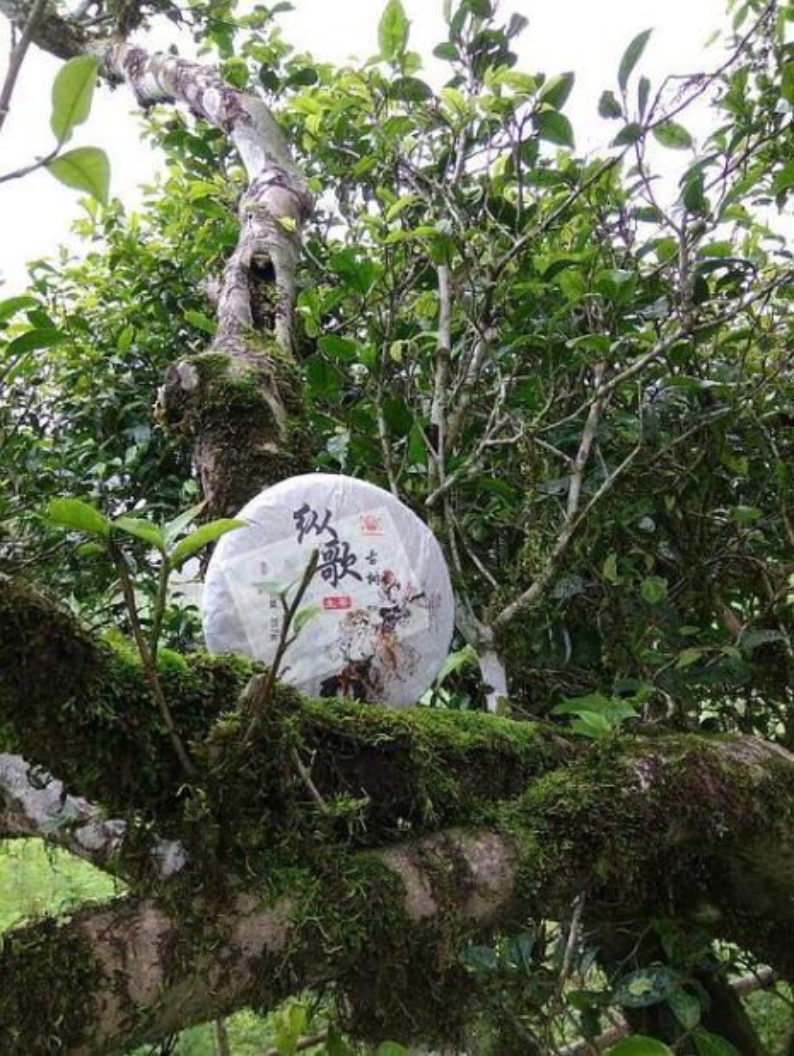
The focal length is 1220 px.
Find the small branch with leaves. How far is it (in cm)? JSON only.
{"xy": [168, 563], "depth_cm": 78.7}
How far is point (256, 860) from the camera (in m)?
0.875
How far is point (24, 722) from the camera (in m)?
0.811
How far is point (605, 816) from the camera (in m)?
1.061
